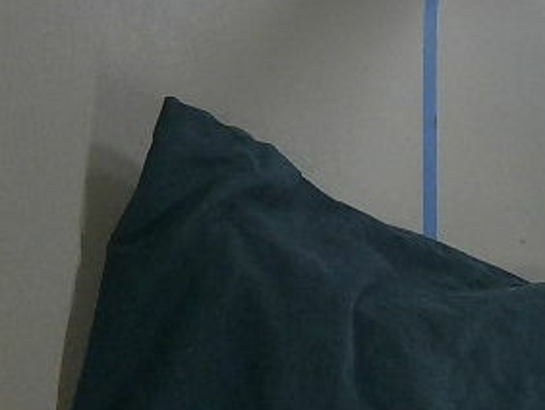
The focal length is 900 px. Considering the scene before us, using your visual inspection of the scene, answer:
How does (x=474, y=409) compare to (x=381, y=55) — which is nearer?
(x=474, y=409)

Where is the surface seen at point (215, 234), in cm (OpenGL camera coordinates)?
(-2.3, -1.2, -37.1)

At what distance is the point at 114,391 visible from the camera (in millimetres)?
341

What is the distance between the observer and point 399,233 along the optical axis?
0.454 metres

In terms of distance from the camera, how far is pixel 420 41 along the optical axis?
0.518 m

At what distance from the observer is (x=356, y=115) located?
47.2 centimetres

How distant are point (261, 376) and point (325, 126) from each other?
145mm

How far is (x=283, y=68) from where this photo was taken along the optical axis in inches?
17.86

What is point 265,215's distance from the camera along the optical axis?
1.280 feet

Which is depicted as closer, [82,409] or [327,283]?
[82,409]

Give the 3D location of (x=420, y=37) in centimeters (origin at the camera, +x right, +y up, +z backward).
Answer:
(8.6, 9.7, -51.9)

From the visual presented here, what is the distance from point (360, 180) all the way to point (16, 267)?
18.3cm

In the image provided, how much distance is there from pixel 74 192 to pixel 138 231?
0.109 feet

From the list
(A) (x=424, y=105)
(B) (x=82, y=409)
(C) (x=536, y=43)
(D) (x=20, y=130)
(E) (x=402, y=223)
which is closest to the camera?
(B) (x=82, y=409)

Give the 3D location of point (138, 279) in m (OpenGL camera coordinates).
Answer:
(-0.052, -0.029, -0.355)

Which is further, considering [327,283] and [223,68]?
[223,68]

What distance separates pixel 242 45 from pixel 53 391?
0.190m

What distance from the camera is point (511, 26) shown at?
572 millimetres

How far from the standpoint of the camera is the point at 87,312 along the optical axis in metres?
0.360

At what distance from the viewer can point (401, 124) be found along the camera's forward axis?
1.602ft

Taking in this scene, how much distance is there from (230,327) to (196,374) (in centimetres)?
2.4

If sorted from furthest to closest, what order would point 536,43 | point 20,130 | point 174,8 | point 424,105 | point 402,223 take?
1. point 536,43
2. point 424,105
3. point 402,223
4. point 174,8
5. point 20,130

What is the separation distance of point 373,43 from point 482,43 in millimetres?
92
